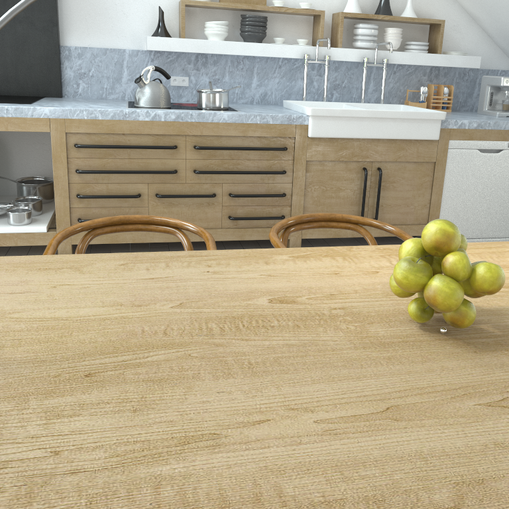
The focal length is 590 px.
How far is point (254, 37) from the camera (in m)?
4.467
